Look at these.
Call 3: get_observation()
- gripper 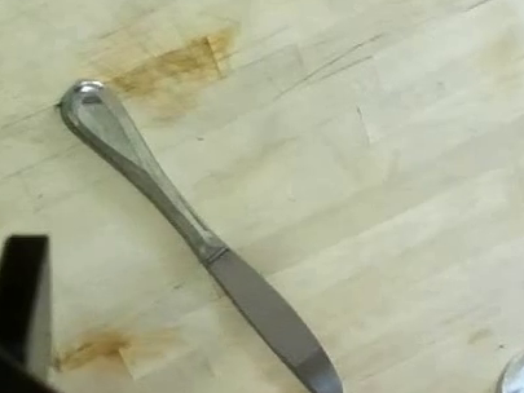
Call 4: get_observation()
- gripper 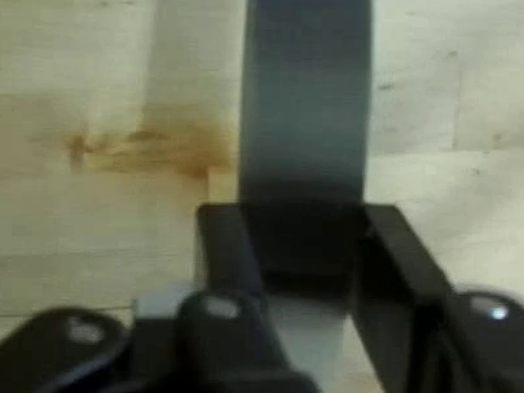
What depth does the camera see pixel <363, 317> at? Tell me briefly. It's 16.8 centimeters away.
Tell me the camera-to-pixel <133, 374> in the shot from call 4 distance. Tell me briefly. It's about 12.0 centimeters away.
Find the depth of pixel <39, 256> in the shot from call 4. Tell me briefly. I'd estimate 24.6 centimeters.
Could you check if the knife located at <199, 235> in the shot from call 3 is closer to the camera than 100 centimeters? yes
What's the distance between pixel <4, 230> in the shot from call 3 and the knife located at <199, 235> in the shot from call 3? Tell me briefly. 10.1 centimeters or so.
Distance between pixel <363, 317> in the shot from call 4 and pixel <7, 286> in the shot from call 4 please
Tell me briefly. Just about 11.8 centimeters.
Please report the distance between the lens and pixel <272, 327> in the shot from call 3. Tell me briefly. Depth: 53.1 centimeters.
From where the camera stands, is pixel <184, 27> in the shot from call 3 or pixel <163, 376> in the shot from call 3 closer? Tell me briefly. Should be pixel <184, 27> in the shot from call 3.
